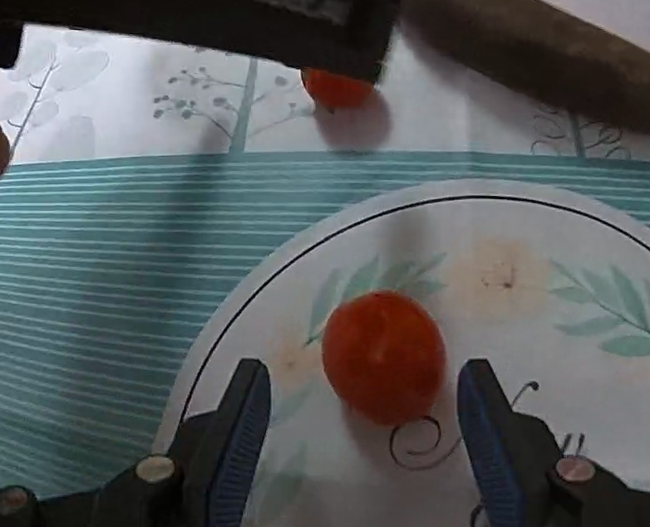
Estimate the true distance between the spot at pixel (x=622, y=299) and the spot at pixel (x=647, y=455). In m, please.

0.050 m.

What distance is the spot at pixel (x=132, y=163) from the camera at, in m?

0.191 m.

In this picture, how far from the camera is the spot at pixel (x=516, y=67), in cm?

15.6 cm.

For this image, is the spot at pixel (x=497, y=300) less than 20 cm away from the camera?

Yep.

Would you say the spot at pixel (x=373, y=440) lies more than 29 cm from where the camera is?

Nope.

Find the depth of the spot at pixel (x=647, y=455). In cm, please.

11.9 cm.

